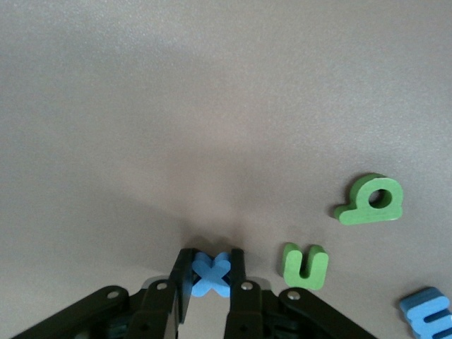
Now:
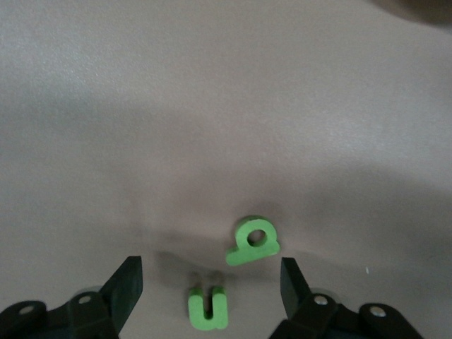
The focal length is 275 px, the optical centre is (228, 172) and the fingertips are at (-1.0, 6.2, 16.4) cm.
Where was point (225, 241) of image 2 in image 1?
[338, 197]
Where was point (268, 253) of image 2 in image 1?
[388, 217]
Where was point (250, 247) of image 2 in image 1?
[369, 207]
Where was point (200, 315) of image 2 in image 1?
[296, 273]
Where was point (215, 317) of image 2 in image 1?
[311, 276]
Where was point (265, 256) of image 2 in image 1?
[383, 220]
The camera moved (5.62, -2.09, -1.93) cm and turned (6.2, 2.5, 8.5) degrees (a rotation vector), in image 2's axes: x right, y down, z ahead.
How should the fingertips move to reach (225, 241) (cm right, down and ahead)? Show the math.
Same point in image 1: (338, 197)
Lens distortion: small
Corrected for the turn = (338, 197) rotated by (-6.2, -2.5, -8.5) degrees = (330, 211)
Disparity in x = 330 - 225 = 105 px
Pixels from centre = 330 - 228 = 102 px
Depth = (focal length × move right - pixels from centre × move ahead) / disparity = (275 × 5.62 - 102 × (-1.93)) / 105 = (1545.5 - (-196.86)) / 105 = 1742.36 / 105 = 16.6 cm
Right of the camera = (x - centre x) × depth / focal length = (225 - 228) × 16.6 / 275 = -0.2 cm
Down from the camera = (y - centre y) × depth / focal length = (241 - 172) × 16.6 / 275 = 4.2 cm
From the fingertips = (right, down, depth) - fingertips = (-0.2, 4.2, 16.6) - (-1.0, 6.2, 16.4) = (0.8, -2.0, 0.2) cm
Between the fingers? no
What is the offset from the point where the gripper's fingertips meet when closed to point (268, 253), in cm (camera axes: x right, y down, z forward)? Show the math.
Same point in image 1: (388, 217)
Lens distortion: small
Corrected for the turn = (388, 217) rotated by (-6.2, -2.5, -8.5) degrees = (382, 223)
Disparity in x = 382 - 268 = 114 px
Pixels from centre = 382 - 228 = 154 px
Depth = (focal length × move right - pixels from centre × move ahead) / disparity = (275 × 5.62 - 154 × (-1.93)) / 114 = (1545.5 - (-297.22)) / 114 = 1842.72 / 114 = 16.2 cm
Right of the camera = (x - centre x) × depth / focal length = (268 - 228) × 16.2 / 275 = 2.4 cm
Down from the camera = (y - centre y) × depth / focal length = (253 - 172) × 16.2 / 275 = 4.8 cm
From the fingertips = (right, down, depth) - fingertips = (2.4, 4.8, 16.2) - (-1.0, 6.2, 16.4) = (3.4, -1.4, -0.2) cm
Between the fingers? maybe
